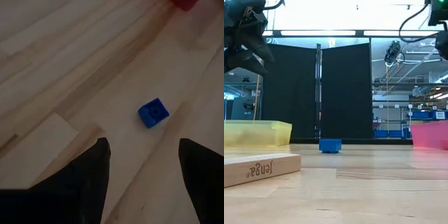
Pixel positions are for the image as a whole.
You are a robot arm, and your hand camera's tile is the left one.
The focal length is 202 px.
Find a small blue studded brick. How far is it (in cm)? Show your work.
Pixel: (152, 114)
Edge pixels: (141, 120), (163, 106)
Span in the image = sqrt((163 - 141)**2 + (120 - 106)**2) = 26 px
Actual span ~ 3.9 cm
Distance = focal length * actual span / span in the image = 202 * 3.9 / 26 = 30.3 cm
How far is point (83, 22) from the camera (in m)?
0.332
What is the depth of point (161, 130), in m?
0.310
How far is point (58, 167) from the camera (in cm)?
23.9
